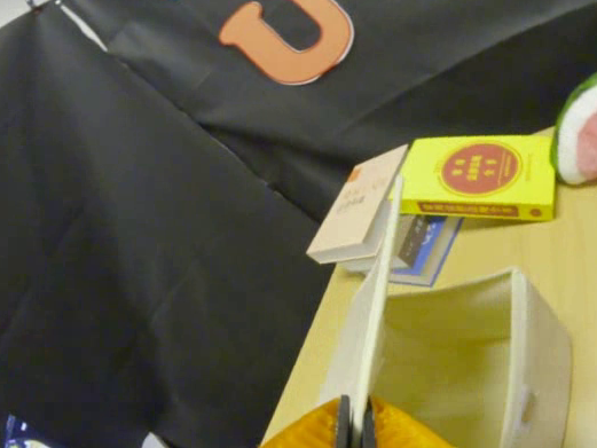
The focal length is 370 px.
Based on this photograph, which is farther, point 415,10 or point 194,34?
point 194,34

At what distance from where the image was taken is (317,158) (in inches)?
39.10

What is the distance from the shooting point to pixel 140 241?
0.938 metres

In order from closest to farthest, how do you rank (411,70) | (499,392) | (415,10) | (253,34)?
(499,392), (415,10), (411,70), (253,34)

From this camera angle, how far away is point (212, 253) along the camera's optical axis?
1020 millimetres

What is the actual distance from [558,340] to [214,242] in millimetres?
903

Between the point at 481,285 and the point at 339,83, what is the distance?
681 millimetres

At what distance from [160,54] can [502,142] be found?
3.091ft

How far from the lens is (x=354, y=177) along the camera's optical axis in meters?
0.812

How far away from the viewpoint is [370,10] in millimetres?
636

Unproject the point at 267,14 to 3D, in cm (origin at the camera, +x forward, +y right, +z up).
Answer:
(73.1, -9.9, 56.0)

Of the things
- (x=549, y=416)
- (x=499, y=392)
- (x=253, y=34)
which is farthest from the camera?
(x=253, y=34)

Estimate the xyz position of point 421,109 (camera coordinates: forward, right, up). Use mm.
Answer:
(760, 265, 299)

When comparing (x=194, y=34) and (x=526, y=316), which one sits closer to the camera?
(x=526, y=316)

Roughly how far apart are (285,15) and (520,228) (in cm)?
71.2

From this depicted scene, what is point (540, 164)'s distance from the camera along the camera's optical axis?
1.541 feet

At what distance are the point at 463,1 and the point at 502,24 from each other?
92mm

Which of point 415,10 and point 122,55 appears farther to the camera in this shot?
point 122,55

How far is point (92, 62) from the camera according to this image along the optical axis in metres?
0.903

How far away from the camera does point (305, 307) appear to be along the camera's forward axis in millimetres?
1118

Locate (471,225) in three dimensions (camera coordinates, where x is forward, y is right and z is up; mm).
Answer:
(587, 296, -1)

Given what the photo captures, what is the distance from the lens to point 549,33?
0.490 m

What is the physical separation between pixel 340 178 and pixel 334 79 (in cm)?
32.4
